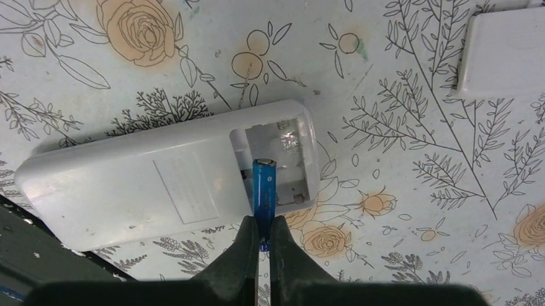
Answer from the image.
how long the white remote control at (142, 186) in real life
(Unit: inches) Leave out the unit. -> 5.2
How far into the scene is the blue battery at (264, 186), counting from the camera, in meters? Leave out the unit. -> 0.137
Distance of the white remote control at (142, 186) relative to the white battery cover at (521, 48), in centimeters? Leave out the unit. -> 16.9
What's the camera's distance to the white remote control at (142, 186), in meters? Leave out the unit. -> 0.142
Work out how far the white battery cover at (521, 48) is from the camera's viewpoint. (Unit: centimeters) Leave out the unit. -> 13.0
